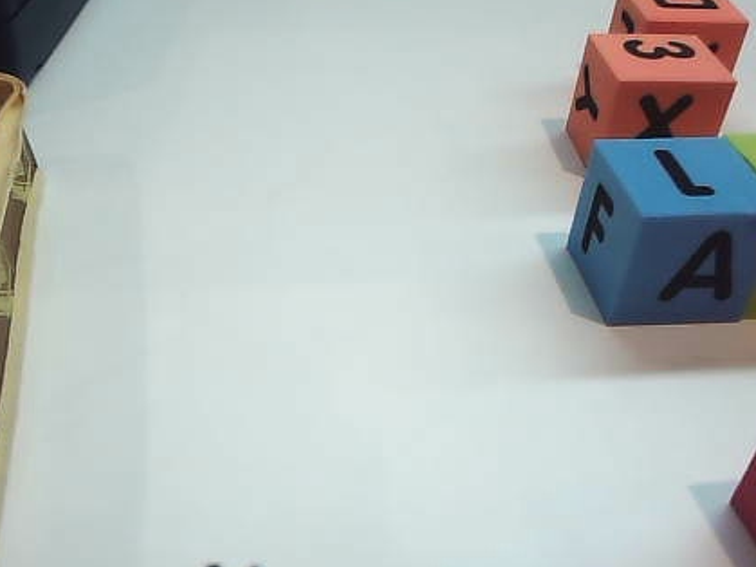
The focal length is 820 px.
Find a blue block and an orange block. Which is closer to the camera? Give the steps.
Blue block: pixel (675, 224), depth ≈ 27.6 cm
Orange block: pixel (646, 87), depth ≈ 35.3 cm
Compare the depths: 27.6 < 35.3
Closer: blue block
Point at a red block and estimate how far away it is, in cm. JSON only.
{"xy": [650, 8], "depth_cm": 41.6}
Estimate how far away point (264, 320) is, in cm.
30.4
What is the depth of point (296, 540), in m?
0.232
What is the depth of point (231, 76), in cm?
46.7
